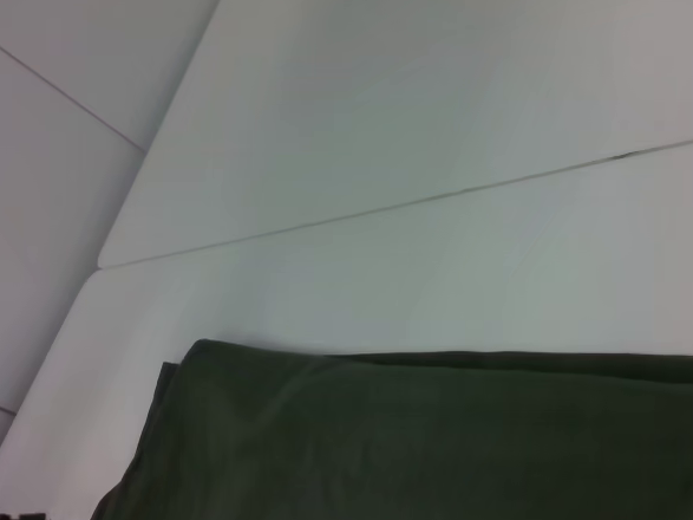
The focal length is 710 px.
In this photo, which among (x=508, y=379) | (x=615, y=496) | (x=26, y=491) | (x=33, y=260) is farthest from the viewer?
(x=33, y=260)

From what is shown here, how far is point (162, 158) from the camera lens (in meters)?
0.98

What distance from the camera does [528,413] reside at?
38.3 centimetres

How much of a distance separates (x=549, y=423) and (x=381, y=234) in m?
0.23

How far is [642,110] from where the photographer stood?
0.44 meters

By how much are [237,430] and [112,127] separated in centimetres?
62.4

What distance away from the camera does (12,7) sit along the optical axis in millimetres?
943

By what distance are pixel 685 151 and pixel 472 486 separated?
222 mm

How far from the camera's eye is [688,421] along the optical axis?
1.062ft

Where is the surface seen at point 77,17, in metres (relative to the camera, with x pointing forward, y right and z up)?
(1.003, -0.370, 0.334)

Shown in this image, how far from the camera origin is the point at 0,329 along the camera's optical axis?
35.57 inches

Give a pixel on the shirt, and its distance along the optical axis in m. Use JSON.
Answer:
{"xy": [445, 454], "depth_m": 0.406}

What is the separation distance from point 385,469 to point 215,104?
0.65m

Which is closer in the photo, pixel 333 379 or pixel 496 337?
pixel 496 337

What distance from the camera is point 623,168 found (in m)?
0.43

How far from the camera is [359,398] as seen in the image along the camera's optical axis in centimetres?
47.9

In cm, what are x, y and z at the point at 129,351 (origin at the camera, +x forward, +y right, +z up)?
(75.3, -22.6, -9.5)

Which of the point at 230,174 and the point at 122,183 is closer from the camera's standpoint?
the point at 230,174
